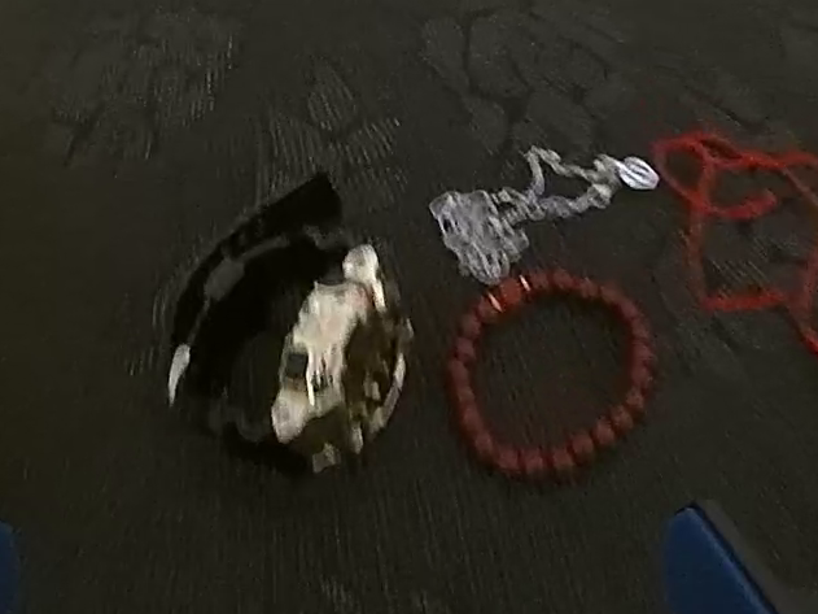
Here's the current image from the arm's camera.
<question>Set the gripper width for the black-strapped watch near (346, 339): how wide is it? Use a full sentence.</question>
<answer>The width across the black-strapped watch near (346, 339) works out to 66 millimeters.</answer>
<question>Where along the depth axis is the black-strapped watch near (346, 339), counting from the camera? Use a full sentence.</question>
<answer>By my estimate, the black-strapped watch near (346, 339) is 194 millimeters from the camera.</answer>
